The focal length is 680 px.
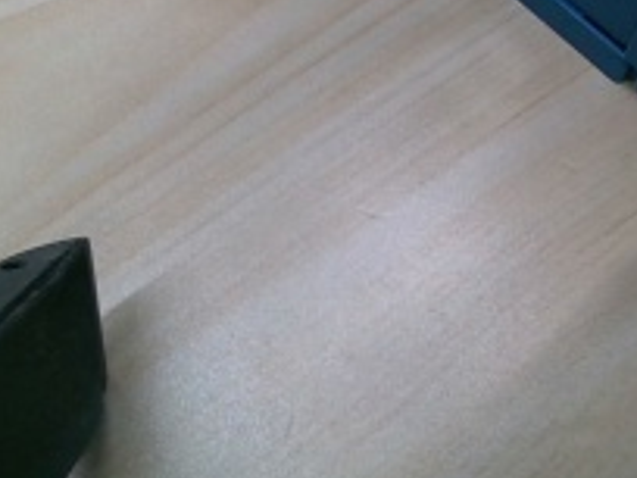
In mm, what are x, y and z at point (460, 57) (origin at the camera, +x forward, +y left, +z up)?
(124, -26, 34)

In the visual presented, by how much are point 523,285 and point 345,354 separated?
30 millimetres

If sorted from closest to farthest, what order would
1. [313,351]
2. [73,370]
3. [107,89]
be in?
[73,370]
[313,351]
[107,89]

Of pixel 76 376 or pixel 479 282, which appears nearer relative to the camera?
pixel 76 376

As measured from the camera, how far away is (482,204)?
11.2 cm

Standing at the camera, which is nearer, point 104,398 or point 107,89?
point 104,398

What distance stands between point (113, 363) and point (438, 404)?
1.91 inches

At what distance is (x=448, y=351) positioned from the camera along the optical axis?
10.2 cm

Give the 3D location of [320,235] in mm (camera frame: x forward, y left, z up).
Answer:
(110, 0, 1)

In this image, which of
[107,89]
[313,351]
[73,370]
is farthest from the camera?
[107,89]

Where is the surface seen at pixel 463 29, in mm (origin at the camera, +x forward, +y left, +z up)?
(127, -27, 40)

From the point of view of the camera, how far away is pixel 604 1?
0.113m

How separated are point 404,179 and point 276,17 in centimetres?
4.2

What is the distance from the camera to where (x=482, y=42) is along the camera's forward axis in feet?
0.411

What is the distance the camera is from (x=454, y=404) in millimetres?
99

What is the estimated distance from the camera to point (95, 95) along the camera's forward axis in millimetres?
123

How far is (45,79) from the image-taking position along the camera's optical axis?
0.125 metres

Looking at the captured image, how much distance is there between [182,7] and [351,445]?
0.087m

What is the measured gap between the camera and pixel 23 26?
13.0 centimetres

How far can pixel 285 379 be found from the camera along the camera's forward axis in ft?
0.332

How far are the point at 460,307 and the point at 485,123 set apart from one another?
3.4 centimetres

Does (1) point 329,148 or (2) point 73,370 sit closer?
(2) point 73,370
